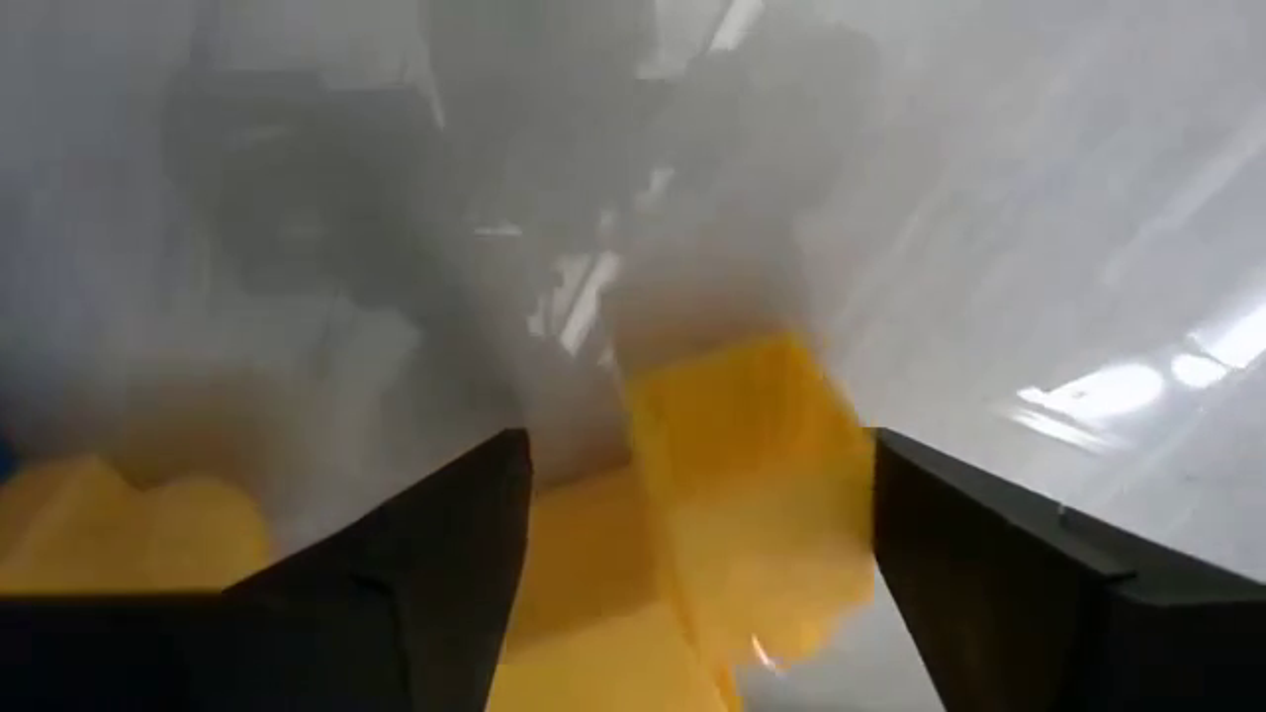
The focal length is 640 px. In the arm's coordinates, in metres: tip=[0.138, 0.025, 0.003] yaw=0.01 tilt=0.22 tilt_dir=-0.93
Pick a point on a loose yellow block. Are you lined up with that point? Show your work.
Loose yellow block: pixel (742, 475)
Spot straight below the gripper: (692, 466)
Offset right in the picture ≈ 0.004 m
Offset up in the picture ≈ 0.008 m
Picture right, in the arm's axes = (cos(yaw), sin(yaw)) = (cos(0.01), sin(0.01)) = (1.000, 0.010)
Picture up, in the arm's axes = (-sin(yaw), cos(yaw)) = (-0.010, 1.000)
Move = offset right × picture right + offset up × picture up = 0.004 × (1.000, 0.010) + 0.008 × (-0.010, 1.000) = (0.004, 0.008) m
New position = tip + move = (0.138, 0.025) + (0.004, 0.008) = (0.142, 0.033) m
Distance to move = √(0.004² + 0.008²) = 0.009 m
Lined up (within 0.02 m)? 0.009 < 0.02, so yes
